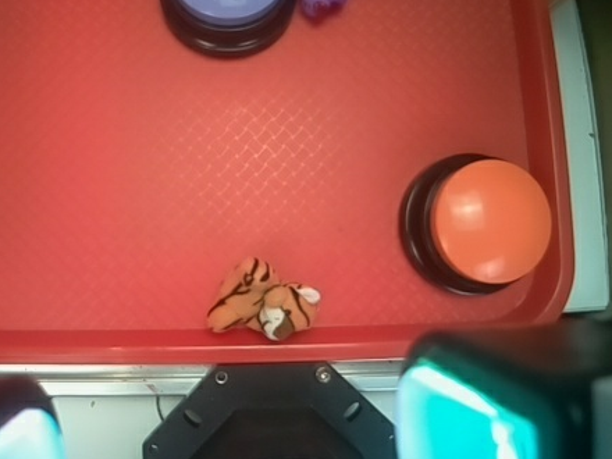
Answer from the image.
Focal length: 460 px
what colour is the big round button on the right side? it's orange with a dark base.
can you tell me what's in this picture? a red tray seen from above holds a small striped plush, an orange push button, part of a bluish-purple button and a bit of something purple, with parts of a gripper along the bottom edge.
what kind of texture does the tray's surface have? it has a fine woven-looking, criss-cross texture.
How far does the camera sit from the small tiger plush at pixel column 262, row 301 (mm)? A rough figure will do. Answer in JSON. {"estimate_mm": 264}
